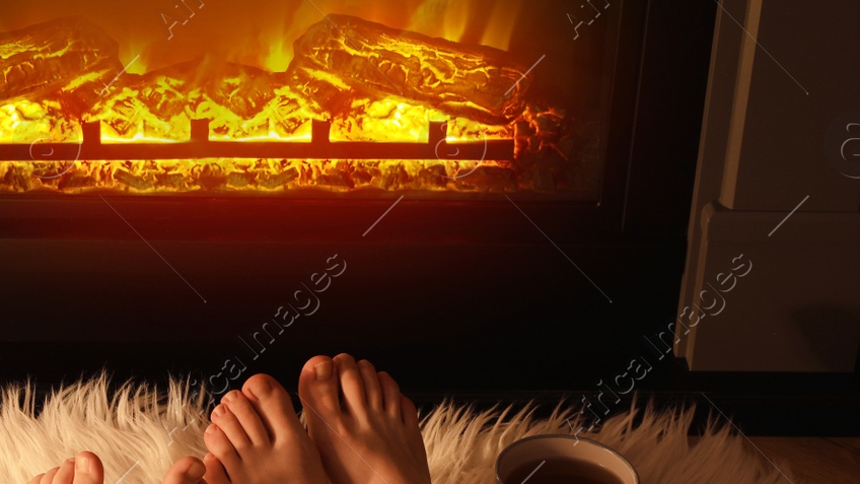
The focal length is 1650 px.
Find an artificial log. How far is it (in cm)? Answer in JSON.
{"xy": [408, 69], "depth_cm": 145.2}
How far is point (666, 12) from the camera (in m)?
1.376
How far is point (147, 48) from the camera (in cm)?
144.5
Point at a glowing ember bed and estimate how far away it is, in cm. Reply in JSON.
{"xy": [235, 115], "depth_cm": 146.6}
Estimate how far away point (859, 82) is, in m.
1.366
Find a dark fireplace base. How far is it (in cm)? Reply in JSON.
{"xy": [206, 373], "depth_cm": 148.8}
